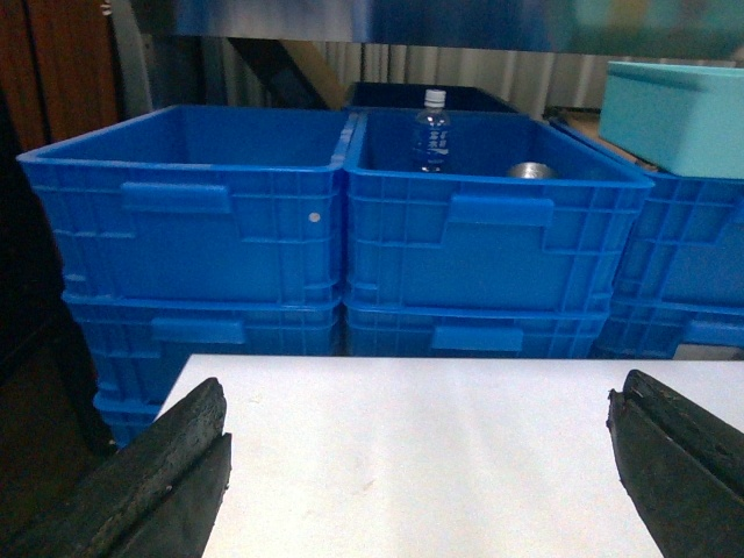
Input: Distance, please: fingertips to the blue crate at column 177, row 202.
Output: Approximately 42.2 centimetres.
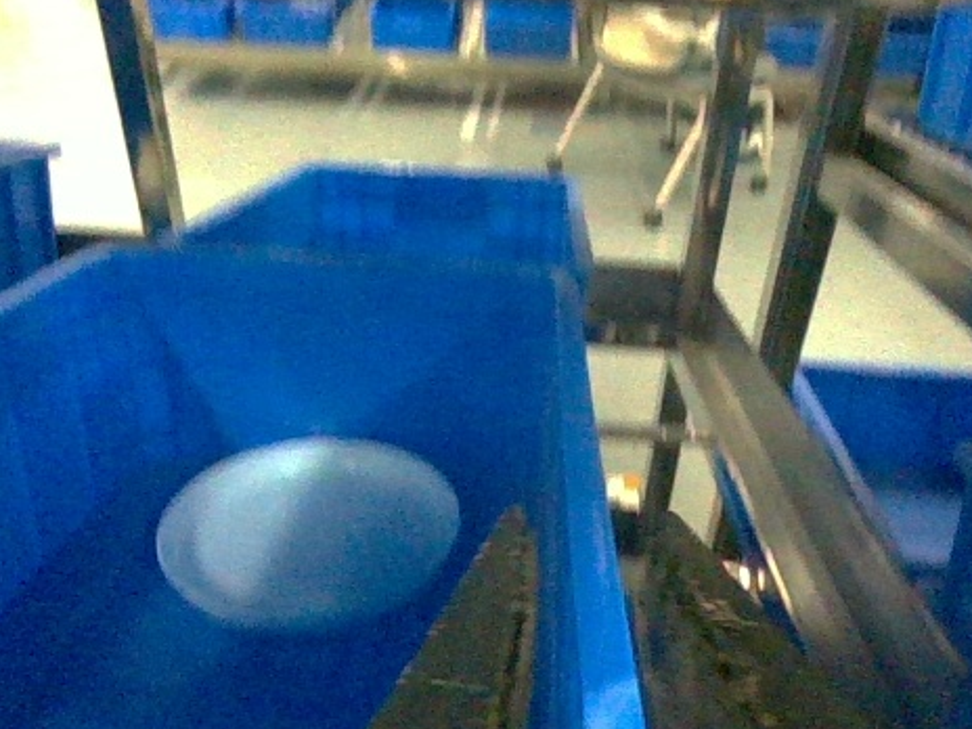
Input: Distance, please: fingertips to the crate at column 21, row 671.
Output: Approximately 44.4 centimetres.
